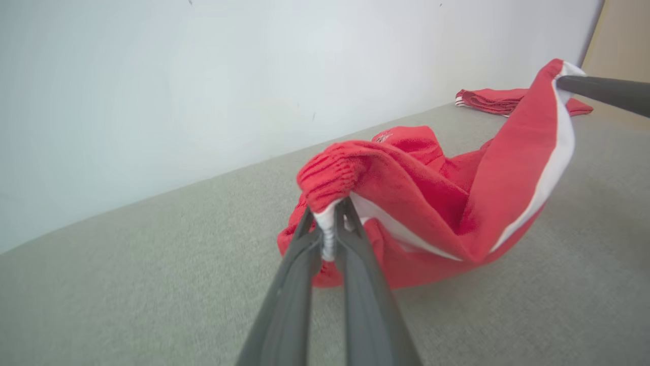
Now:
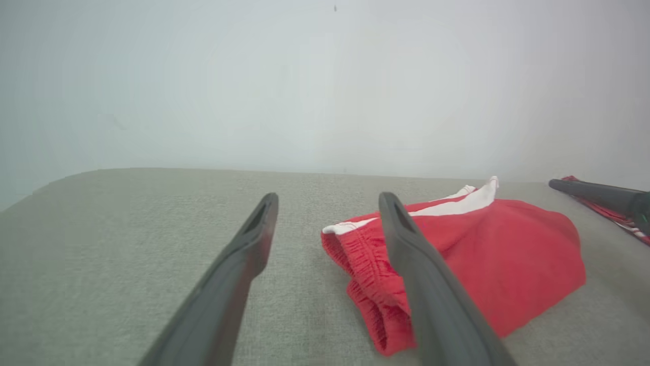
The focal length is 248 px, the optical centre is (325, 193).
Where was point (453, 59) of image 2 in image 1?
[323, 15]
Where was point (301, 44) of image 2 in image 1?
[169, 48]
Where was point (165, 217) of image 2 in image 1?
[90, 264]
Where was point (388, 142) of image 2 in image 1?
[298, 113]
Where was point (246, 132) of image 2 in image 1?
[154, 154]
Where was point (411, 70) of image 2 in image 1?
[289, 38]
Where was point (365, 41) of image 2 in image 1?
[233, 24]
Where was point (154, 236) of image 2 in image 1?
[83, 285]
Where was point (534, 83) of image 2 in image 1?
[405, 13]
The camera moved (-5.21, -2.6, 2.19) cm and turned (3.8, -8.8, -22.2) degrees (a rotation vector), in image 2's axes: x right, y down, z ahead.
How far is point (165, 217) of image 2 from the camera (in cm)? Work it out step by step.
In image 1: (90, 264)
Lens distortion: too large to triangulate
Estimated depth ≈ 27.0 cm
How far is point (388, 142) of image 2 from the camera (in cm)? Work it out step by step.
In image 1: (298, 113)
Lens distortion: small
Corrected for the turn = (298, 113) rotated by (-3.8, 8.8, 22.2) degrees = (364, 133)
Parallax in x = 364 - 388 = -24 px
Pixels from centre = 364 - 325 = 39 px
Depth = (focal length · move right - pixels from centre · move ahead) / parallax = (248 · (-5.21) - 39 · 2.19) / (-24) = (-1292.08 - 85.41) / (-24) = -1377.49 / (-24) = 57.4 cm
